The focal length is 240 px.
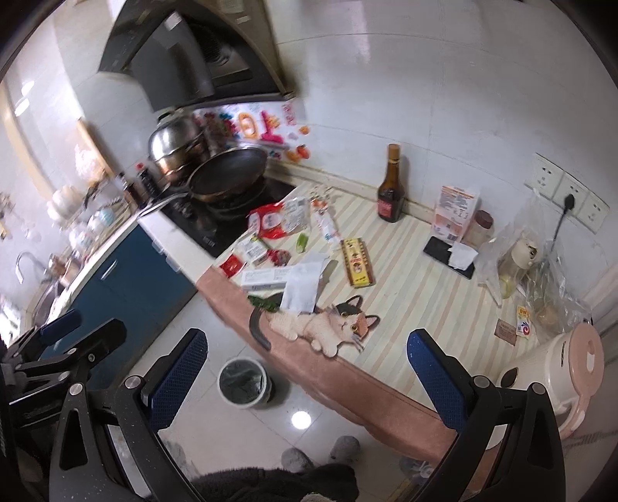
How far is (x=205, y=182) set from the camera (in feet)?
2.665

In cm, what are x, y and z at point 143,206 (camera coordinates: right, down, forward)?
(-88.2, -30.3, 103.8)

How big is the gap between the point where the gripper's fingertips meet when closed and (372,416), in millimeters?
403

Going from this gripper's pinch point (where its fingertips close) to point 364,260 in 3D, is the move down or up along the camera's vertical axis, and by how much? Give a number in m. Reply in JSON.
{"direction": "up", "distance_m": 0.040}

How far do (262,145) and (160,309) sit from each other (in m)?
1.238

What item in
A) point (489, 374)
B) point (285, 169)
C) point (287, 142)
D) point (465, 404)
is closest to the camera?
point (465, 404)

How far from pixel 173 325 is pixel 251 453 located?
1033mm

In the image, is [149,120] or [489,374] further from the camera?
[149,120]

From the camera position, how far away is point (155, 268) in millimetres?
1231

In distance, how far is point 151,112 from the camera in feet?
2.787

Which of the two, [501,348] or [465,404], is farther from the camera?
[501,348]

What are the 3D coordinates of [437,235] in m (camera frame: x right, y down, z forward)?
(0.388, -0.079, 0.630)

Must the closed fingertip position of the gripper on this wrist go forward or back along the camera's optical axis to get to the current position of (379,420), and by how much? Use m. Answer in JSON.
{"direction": "forward", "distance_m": 0.256}

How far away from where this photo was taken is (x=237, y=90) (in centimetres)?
61.5

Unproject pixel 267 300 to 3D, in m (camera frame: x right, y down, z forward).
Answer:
(-0.100, 0.096, 0.590)

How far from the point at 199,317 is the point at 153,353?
0.479m

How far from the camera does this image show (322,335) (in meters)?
0.521

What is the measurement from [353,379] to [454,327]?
26.5 cm

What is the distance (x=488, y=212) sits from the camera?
19.54 inches

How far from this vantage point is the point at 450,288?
20.74 inches

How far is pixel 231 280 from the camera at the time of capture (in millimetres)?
653

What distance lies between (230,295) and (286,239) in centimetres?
23.4

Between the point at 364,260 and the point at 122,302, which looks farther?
the point at 122,302

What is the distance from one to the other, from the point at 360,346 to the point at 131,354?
5.357ft

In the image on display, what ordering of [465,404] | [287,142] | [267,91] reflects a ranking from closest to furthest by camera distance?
1. [465,404]
2. [267,91]
3. [287,142]

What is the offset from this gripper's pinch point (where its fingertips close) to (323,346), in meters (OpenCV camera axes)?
(0.035, 0.151, 0.377)

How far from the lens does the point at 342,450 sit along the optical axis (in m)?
0.860
